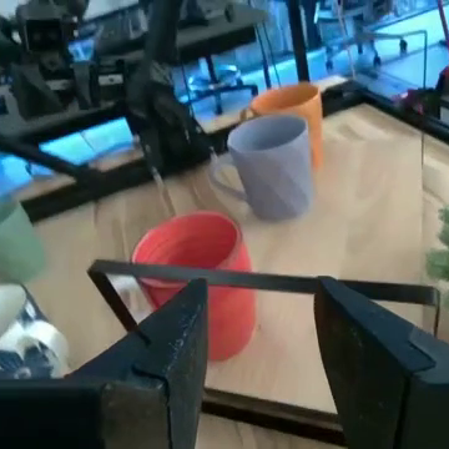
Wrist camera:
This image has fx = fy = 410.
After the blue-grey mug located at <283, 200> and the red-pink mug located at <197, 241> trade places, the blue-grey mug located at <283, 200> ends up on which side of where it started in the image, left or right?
left
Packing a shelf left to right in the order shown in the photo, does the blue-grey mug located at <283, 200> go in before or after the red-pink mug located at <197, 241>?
after
